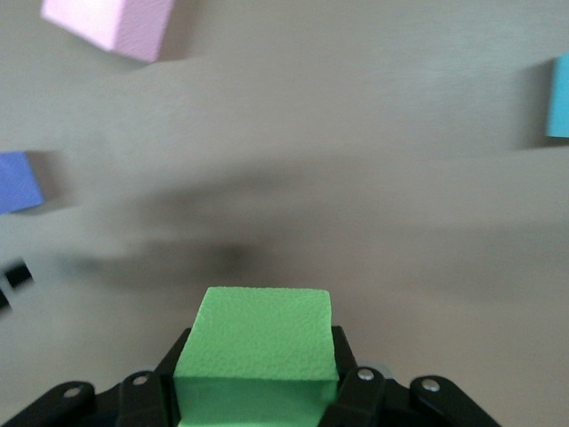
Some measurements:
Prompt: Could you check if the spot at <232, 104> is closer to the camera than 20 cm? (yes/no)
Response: No

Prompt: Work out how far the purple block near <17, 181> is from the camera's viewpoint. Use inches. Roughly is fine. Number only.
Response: 14

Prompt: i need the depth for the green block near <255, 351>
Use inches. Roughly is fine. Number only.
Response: 5

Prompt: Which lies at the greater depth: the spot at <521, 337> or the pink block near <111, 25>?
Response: spot at <521, 337>

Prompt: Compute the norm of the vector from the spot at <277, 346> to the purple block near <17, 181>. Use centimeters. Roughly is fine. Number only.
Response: 38

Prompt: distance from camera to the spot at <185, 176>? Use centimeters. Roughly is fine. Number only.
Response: 34

